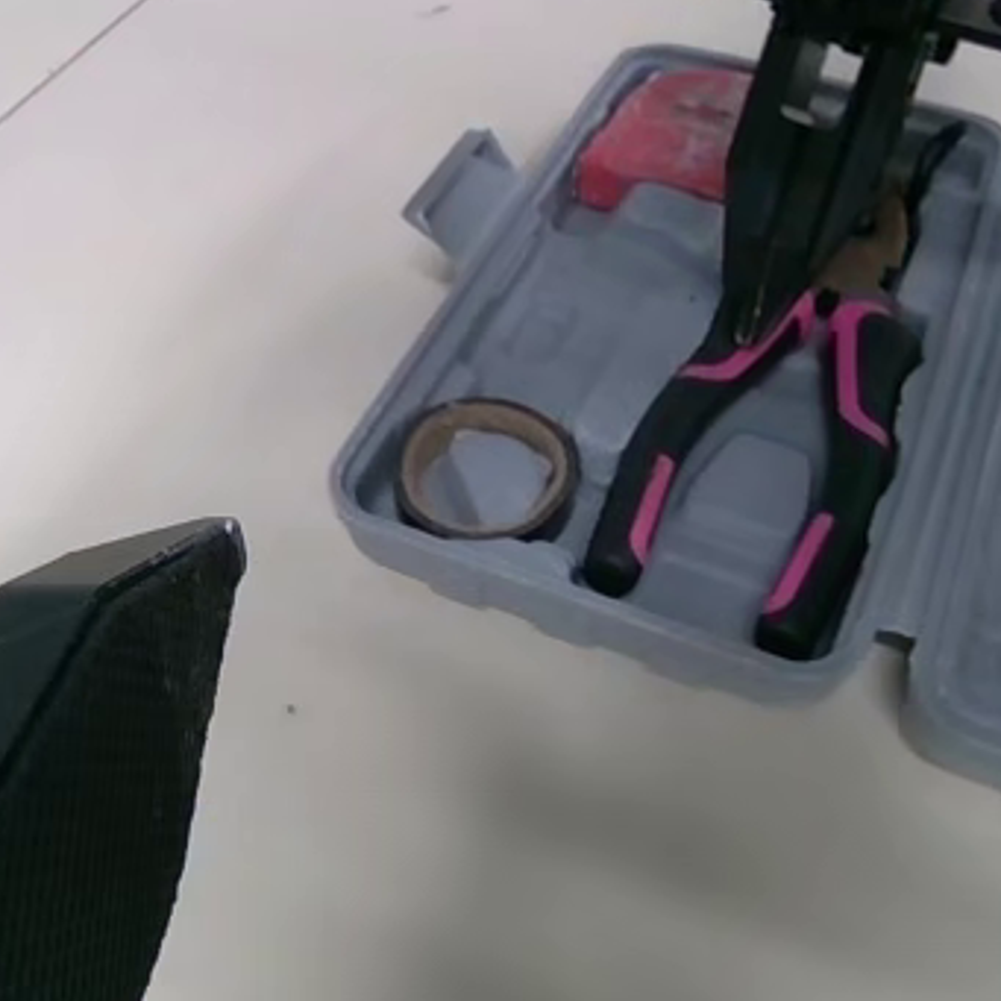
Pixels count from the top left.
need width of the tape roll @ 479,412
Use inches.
1.6

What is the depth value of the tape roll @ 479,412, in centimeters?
27.3

